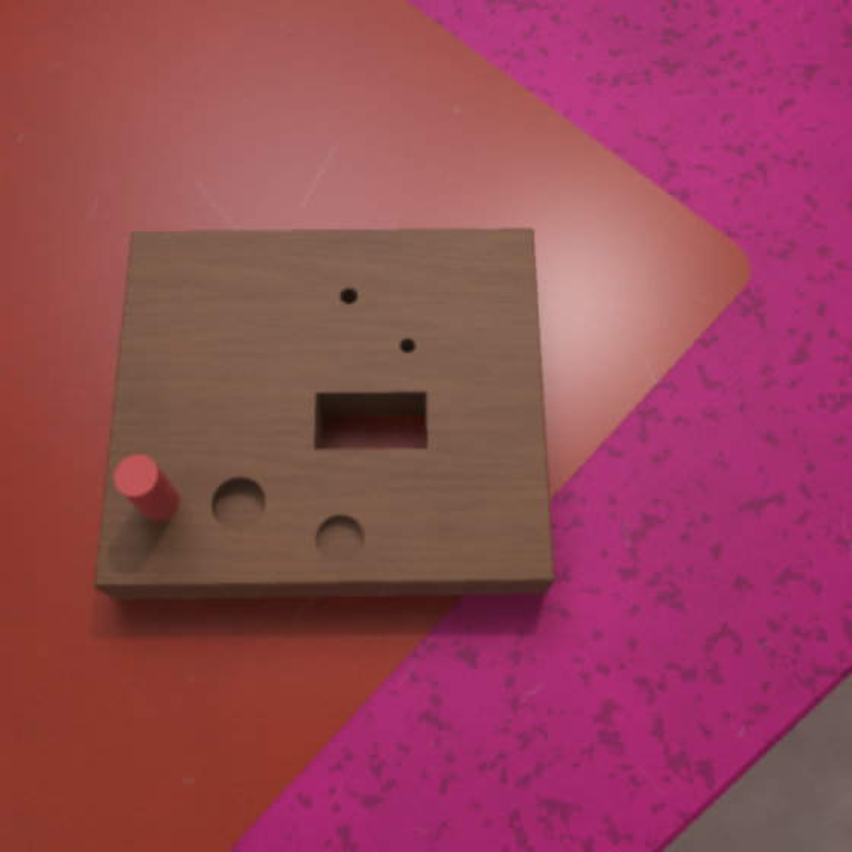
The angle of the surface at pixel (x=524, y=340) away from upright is 90 degrees.
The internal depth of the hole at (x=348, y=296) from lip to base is 7 mm.
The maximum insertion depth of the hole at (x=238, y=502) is 5 mm.
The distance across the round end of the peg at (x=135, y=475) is 10 mm.
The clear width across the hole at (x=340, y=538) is 12 mm.
